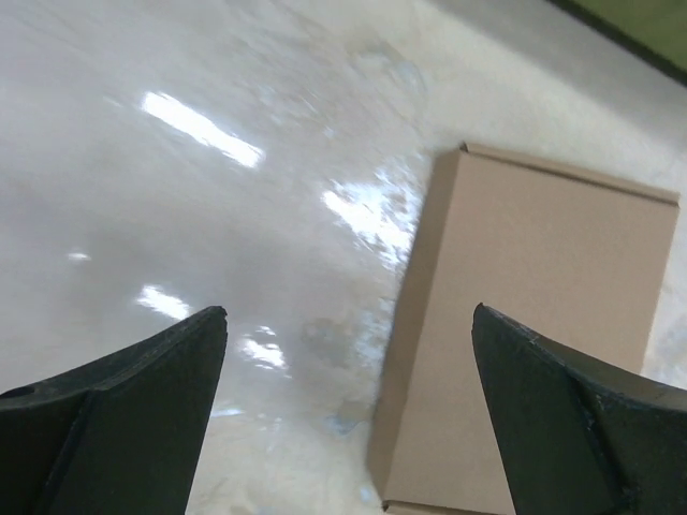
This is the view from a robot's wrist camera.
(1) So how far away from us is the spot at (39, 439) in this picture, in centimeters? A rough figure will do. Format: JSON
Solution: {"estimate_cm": 6}
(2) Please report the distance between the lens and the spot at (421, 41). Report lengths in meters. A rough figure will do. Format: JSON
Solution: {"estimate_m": 0.25}
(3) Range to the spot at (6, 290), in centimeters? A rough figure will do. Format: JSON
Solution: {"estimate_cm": 23}
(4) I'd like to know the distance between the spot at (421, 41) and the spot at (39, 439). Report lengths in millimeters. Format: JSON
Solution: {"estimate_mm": 256}
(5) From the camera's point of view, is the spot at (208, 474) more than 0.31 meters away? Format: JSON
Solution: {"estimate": false}
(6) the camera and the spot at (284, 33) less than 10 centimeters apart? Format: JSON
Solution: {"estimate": false}
